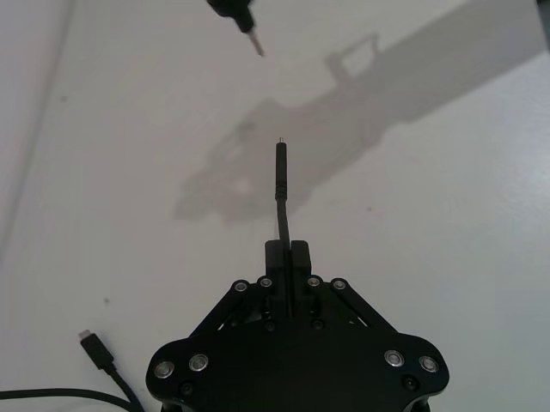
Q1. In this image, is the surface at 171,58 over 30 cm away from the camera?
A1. yes

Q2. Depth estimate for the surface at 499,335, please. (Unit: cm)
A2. approx. 19.4 cm

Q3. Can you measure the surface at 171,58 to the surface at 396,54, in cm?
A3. approx. 24.4 cm

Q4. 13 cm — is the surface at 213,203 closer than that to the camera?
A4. no

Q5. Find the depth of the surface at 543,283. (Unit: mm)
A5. approx. 196 mm

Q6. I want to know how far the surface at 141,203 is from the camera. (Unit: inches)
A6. approx. 12.9 in

